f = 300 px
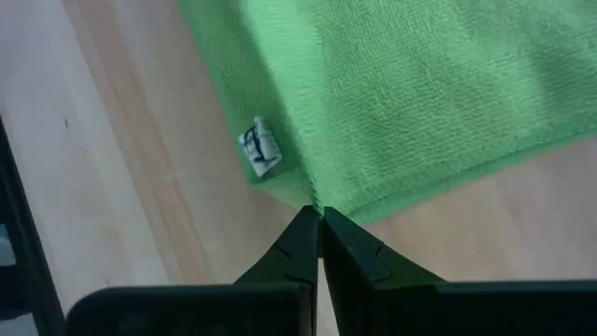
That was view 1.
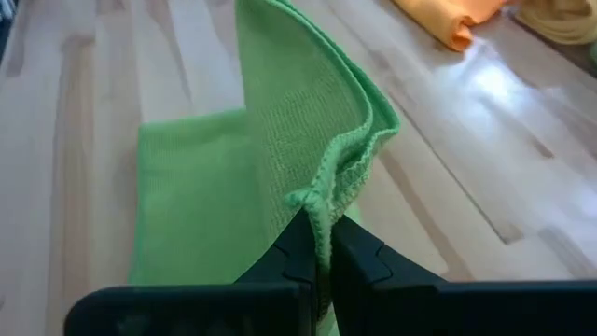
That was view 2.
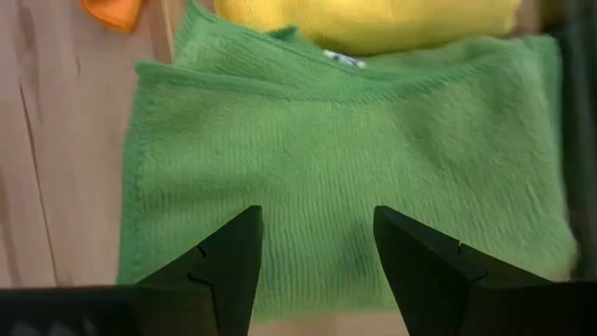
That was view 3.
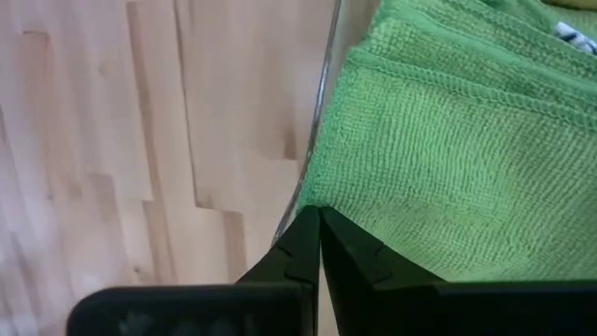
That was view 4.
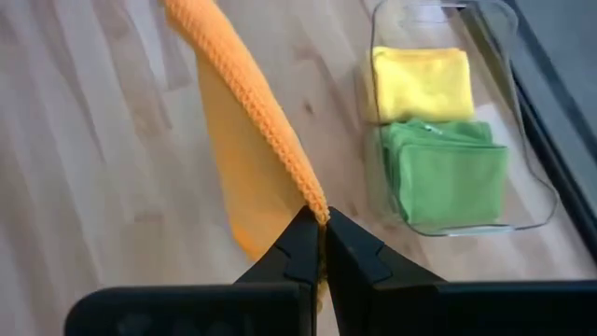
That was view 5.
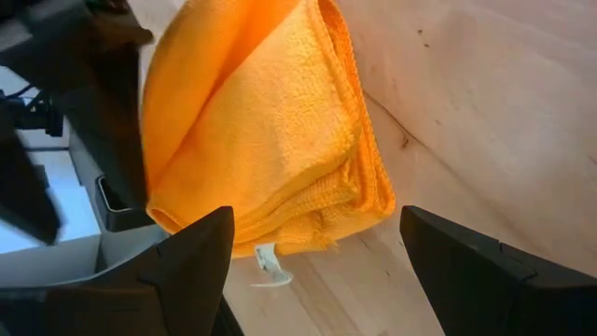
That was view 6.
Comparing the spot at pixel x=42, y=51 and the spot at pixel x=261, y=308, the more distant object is the spot at pixel x=261, y=308.
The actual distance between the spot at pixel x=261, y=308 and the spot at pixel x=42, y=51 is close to 18.1 cm.
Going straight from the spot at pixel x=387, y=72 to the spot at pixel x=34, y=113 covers 70.5 cm.
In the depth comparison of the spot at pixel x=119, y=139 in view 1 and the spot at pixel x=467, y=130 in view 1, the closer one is the spot at pixel x=467, y=130 in view 1.
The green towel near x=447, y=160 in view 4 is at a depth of 14.6 cm.
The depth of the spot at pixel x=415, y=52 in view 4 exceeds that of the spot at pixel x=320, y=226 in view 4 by 4.4 cm.
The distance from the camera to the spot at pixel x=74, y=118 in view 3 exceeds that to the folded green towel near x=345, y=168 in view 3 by 8.8 cm.
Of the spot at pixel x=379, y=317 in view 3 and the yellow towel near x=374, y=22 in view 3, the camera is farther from the spot at pixel x=379, y=317 in view 3.
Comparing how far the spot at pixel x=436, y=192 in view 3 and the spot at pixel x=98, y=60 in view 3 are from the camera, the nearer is the spot at pixel x=436, y=192 in view 3.
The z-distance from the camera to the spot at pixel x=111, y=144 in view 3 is 22.6 cm.
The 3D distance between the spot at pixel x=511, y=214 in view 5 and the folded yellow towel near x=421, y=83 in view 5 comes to 21.5 cm.
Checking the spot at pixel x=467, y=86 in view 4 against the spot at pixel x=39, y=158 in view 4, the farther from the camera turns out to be the spot at pixel x=39, y=158 in view 4.
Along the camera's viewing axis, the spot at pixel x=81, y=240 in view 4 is 30.6 cm out.
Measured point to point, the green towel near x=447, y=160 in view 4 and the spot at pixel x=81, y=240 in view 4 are 34.1 cm apart.
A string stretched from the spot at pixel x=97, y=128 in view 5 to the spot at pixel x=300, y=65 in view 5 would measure 26.8 cm.
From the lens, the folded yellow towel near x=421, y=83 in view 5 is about 38.6 cm away.
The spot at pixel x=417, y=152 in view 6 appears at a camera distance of 12.6 cm.
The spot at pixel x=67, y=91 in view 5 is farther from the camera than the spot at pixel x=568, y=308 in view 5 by 33.9 cm.
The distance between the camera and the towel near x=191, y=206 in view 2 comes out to 22.8 cm.
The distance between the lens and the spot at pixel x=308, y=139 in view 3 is 14.7 cm.
